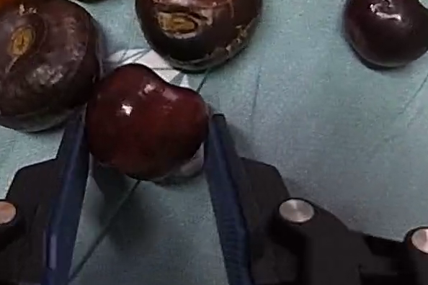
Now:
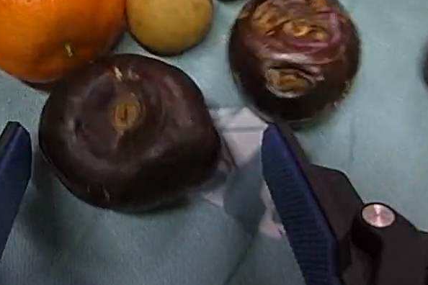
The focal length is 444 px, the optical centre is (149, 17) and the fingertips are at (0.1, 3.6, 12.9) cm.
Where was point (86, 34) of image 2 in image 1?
out of view
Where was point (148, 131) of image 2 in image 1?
[33, 56]
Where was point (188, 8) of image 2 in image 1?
out of view
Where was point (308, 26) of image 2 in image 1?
out of view
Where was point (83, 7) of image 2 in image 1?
out of view
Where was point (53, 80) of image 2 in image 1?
out of view
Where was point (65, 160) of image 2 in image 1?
out of view
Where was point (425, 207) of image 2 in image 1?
[332, 169]
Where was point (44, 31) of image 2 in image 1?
out of view
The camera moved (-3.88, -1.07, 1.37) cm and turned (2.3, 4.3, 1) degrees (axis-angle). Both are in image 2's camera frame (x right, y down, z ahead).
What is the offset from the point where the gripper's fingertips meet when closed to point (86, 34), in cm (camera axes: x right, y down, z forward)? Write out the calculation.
In image 1: out of view, so can't triangulate
Depth ≈ 11.8 cm
Right of the camera = (x - centre x) × depth / focal length = (86 - 149) × 11.8 / 444 = -1.7 cm
Down from the camera = (y - centre y) × depth / focal length = (34 - 17) × 11.8 / 444 = 0.5 cm
From the fingertips = (right, down, depth) - fingertips = (-1.7, 0.5, 11.8) - (0.1, 3.6, 12.9) = (-1.8, -3.1, -1.1) cm
Between the fingers? no
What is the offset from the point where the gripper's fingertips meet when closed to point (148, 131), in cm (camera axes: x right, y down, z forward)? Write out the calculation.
In image 1: (33, 56)
Lens distortion: small
Without the rotation = (33, 56) rotated by (-2.3, -4.3, -1) degrees = (-3, 78)
Parallax in x = -3 - 148 = -151 px
Pixels from centre = -3 - 149 = -152 px
Depth = (focal length × move right - pixels from centre × move ahead) / parallax = (444 × (-3.88) - (-152) × 1.37) / (-151) = (-1722.72 - (-208.24)) / (-151) = -1514.48 / (-151) = 10.0 cm
Right of the camera = (x - centre x) × depth / focal length = (148 - 149) × 10.0 / 444 = 0.0 cm
Down from the camera = (y - centre y) × depth / focal length = (131 - 17) × 10.0 / 444 = 2.6 cm
From the fingertips = (right, down, depth) - fingertips = (0.0, 2.6, 10.0) - (0.1, 3.6, 12.9) = (-0.1, -1.0, -2.9) cm
Between the fingers? maybe
